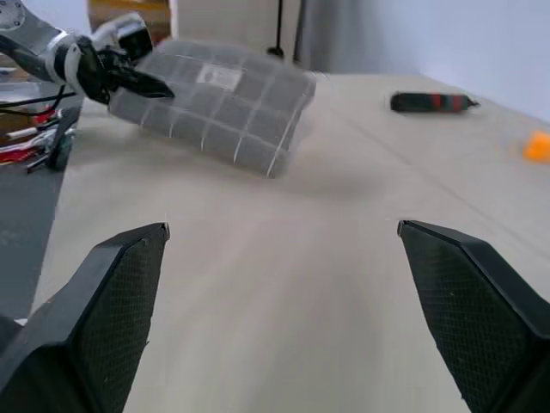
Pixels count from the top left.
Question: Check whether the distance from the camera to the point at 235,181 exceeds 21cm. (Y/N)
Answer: Y

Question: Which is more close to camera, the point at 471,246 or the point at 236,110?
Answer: point at 471,246

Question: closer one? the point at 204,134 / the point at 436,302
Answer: point at 436,302

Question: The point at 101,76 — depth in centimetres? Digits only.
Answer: 37.4

